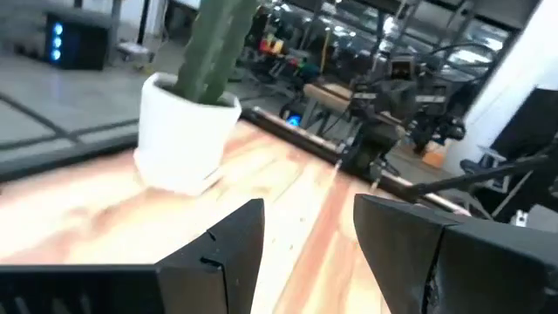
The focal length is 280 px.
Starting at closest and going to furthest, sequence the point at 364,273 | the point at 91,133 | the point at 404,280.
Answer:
the point at 404,280 → the point at 364,273 → the point at 91,133

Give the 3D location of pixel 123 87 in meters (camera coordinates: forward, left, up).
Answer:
(3.025, 1.707, 0.778)

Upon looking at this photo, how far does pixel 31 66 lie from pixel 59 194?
3116 millimetres

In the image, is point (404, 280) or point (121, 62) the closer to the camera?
point (404, 280)

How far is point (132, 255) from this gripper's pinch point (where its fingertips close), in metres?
0.28

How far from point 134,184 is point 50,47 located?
309.5 cm

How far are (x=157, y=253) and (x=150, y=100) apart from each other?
203 millimetres

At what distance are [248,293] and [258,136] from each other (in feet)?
2.60

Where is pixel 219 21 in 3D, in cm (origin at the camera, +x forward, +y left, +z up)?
(37.7, 8.4, 18.6)

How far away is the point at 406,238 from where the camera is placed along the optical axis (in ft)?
0.22

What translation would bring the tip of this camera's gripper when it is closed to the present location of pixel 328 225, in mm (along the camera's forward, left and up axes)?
(440, -81, -109)

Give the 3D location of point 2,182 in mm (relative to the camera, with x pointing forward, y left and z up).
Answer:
(330, 330, -27)

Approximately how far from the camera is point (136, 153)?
1.484ft

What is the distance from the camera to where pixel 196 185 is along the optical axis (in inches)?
17.50

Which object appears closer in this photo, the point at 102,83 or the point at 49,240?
the point at 49,240

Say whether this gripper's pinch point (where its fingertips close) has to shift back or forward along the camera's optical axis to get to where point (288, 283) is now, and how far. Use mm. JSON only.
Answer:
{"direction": "forward", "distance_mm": 254}

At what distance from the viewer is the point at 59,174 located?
382mm

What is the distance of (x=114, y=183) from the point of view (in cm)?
41.4

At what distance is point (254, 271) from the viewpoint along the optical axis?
8.7cm

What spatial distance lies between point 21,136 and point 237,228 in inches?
86.96

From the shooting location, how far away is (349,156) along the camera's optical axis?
0.78m

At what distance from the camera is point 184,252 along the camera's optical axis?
66mm

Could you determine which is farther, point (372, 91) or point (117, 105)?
point (117, 105)

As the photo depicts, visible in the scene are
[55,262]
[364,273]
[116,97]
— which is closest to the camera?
[55,262]

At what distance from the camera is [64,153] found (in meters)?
0.40

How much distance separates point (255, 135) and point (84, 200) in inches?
21.27

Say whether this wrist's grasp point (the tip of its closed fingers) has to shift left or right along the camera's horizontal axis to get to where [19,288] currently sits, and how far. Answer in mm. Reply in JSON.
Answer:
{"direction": "left", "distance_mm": 45}
